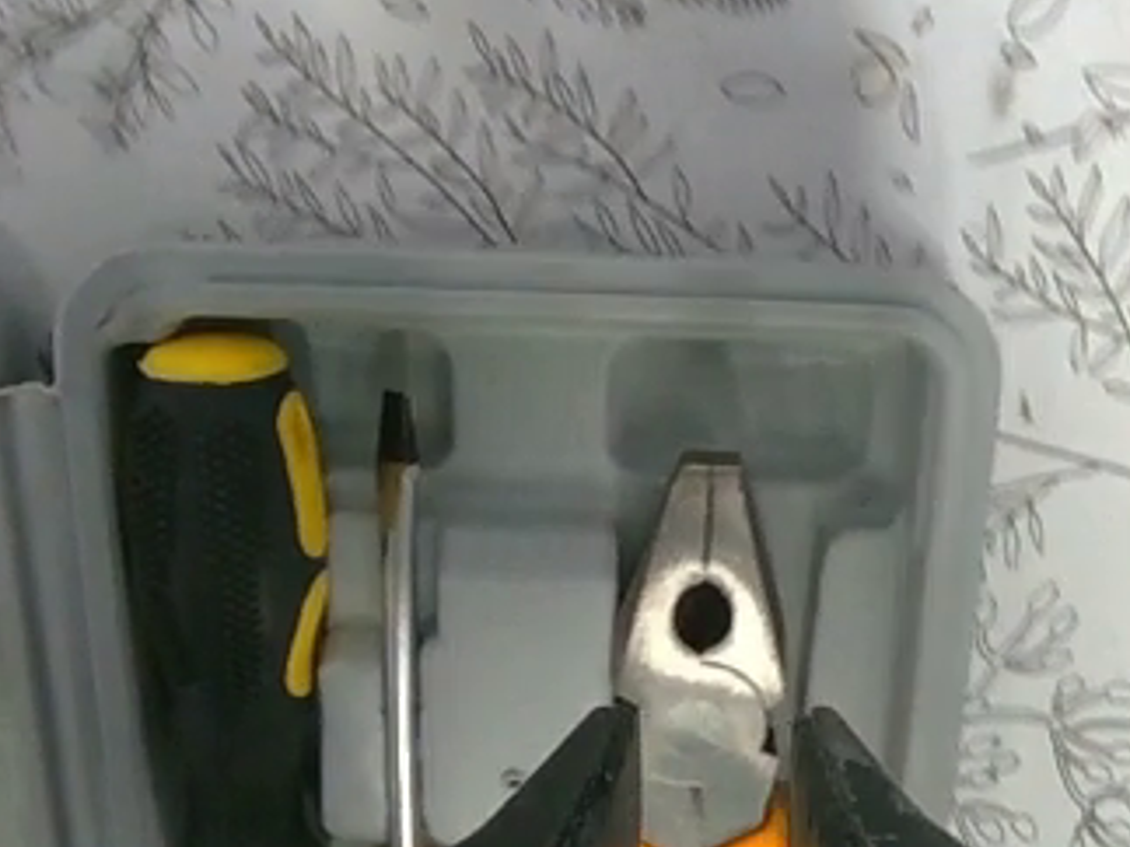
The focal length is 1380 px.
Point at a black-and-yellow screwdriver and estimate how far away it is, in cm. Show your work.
Pixel: (215, 607)
Edges: (131, 627), (326, 611)
Apparent size = sqrt((326 - 131)^2 + (627 - 611)^2) = 196 px
True size ≈ 2.6 cm
Depth = focal length * true size / apparent size = 1380 * 2.6 / 196 = 18.3 cm
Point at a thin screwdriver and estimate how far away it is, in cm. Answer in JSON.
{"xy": [400, 628], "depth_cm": 19.4}
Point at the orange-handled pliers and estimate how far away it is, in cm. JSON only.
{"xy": [708, 645], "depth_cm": 20.3}
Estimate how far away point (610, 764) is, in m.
0.125
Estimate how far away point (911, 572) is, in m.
0.211
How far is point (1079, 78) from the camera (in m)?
0.186
